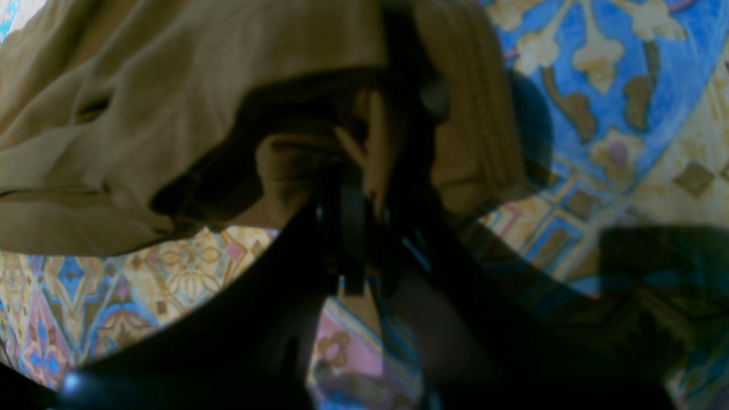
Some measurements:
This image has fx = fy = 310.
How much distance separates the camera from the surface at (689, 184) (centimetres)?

About 8.4 cm.

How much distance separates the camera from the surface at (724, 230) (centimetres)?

About 8.0 cm.

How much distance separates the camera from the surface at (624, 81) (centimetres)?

About 9.0 cm.

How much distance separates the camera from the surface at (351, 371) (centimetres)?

About 12.4 cm.

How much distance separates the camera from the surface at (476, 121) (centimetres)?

About 9.3 cm.

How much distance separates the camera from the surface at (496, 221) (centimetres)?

About 10.1 cm.

